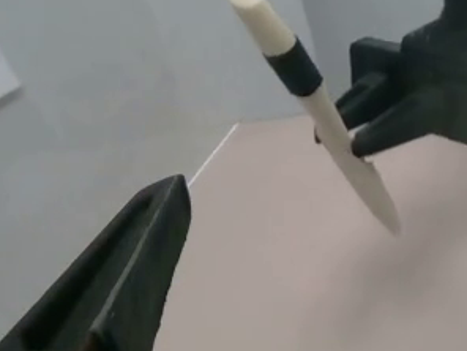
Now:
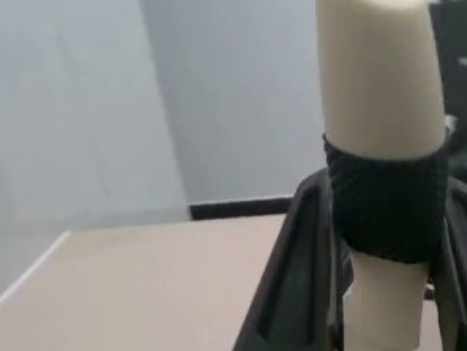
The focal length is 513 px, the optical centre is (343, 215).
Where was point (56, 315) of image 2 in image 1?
[241, 187]
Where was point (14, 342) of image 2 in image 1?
[216, 204]
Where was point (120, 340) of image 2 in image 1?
[289, 202]
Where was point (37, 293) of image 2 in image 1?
[226, 172]
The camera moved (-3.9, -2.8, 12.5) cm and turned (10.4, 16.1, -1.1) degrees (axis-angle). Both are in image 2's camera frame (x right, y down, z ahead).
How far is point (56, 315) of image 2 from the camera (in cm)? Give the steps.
Match in image 1: (241, 187)
Lens distortion: small
With the camera's turn undone = (241, 187) rotated by (-10.4, -16.1, 1.1) degrees = (76, 279)
Disparity in y = 279 - 315 = -36 px
Pixels from centre = 279 - 215 = 64 px
Depth = (focal length * move down - pixels from centre * move ahead) / disparity = (513 * (-2.8) - 64 * 12.5) / (-36) = (-1436.4 - 800) / (-36) = -2236.4 / (-36) = 62.1 cm
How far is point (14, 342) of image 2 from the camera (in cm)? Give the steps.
Match in image 1: (216, 204)
Lens distortion: small
With the camera's turn undone = (216, 204) rotated by (-10.4, -16.1, 1.1) degrees = (43, 299)
Disparity in y = 299 - 342 = -43 px
Pixels from centre = 299 - 215 = 84 px
Depth = (focal length * move down - pixels from centre * move ahead) / disparity = (513 * (-2.8) - 84 * 12.5) / (-43) = (-1436.4 - 1050) / (-43) = -2486.4 / (-43) = 57.8 cm
